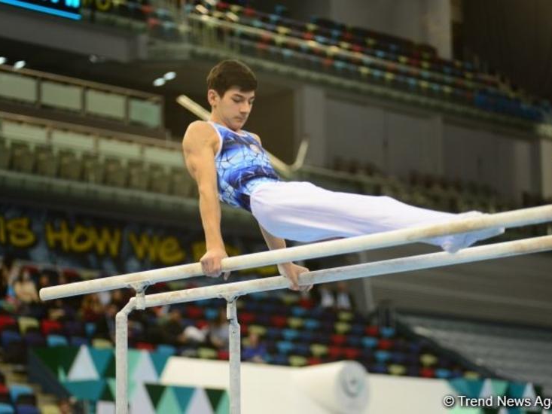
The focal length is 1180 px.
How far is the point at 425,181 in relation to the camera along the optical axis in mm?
20145

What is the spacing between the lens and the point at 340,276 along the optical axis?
5.18m

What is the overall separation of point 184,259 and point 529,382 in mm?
5351

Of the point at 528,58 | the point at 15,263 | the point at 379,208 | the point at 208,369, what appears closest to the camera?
the point at 379,208

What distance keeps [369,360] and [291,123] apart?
558 cm

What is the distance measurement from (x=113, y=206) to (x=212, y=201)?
11.3 metres

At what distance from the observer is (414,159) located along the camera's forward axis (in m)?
21.5

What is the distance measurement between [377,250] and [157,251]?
345 centimetres

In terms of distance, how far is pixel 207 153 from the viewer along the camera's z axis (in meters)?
5.17

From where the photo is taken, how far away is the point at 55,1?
42.0ft

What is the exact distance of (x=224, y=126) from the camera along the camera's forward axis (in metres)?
5.34

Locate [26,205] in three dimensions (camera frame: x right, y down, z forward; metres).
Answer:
(-3.37, -0.02, 15.97)

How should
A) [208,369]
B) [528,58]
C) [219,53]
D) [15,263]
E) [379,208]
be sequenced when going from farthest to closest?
1. [528,58]
2. [219,53]
3. [15,263]
4. [208,369]
5. [379,208]

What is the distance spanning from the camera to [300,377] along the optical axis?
7883mm

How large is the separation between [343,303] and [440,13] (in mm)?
7636

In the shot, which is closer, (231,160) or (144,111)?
(231,160)

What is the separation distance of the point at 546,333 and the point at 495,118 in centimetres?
403

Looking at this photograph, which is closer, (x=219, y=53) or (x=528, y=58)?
(x=219, y=53)

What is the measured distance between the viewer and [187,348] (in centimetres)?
1285

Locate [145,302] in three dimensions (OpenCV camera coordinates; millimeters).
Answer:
(-612, 451, 5542)

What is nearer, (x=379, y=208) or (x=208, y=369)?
(x=379, y=208)

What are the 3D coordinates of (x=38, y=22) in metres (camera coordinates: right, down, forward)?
(-2.82, -2.19, 13.96)

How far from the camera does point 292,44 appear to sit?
61.0 feet
